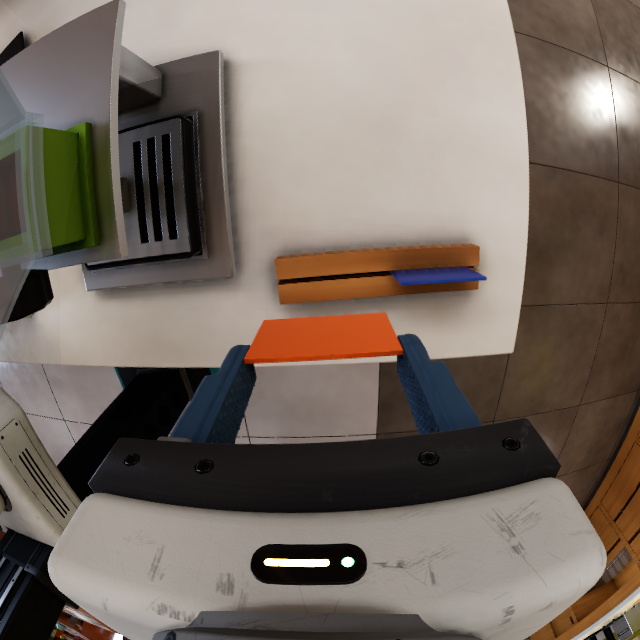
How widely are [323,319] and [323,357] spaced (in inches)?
1.74

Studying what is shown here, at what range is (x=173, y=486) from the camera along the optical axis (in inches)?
2.42

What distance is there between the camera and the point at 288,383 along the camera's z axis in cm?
125.2

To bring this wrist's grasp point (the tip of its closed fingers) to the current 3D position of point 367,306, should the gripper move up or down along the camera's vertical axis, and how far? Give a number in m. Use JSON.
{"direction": "up", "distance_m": 0.031}

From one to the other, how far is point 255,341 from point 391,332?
67 millimetres

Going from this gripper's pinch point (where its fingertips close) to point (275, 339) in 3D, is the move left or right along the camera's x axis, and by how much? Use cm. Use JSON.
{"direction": "left", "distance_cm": 2.4}

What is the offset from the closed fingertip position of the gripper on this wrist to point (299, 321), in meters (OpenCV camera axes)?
(-0.014, -0.018, 0.022)

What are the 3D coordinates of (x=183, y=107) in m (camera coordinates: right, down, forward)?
(-0.117, -0.182, 0.227)

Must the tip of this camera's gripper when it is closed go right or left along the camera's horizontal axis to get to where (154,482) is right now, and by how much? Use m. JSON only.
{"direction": "left", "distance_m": 0.040}

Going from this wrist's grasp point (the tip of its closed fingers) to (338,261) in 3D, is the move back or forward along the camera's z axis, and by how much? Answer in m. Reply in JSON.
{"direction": "forward", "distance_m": 0.109}

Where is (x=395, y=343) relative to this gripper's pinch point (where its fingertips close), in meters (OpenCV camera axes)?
(0.032, -0.008, -0.015)

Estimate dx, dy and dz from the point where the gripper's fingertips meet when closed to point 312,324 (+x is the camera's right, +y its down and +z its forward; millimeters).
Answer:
(-6, -16, 16)

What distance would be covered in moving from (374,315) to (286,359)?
64 mm

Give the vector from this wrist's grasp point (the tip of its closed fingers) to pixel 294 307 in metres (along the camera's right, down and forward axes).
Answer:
(-0.026, -0.030, 0.142)

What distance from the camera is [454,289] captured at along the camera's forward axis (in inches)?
10.94

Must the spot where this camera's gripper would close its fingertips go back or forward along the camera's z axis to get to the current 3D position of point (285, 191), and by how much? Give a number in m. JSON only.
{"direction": "forward", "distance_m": 0.106}

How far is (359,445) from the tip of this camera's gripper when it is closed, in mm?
92

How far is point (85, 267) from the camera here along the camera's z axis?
254 millimetres

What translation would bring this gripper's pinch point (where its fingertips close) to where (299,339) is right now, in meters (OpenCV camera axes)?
(-0.012, -0.009, -0.002)

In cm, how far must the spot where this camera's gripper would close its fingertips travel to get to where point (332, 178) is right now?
17.3
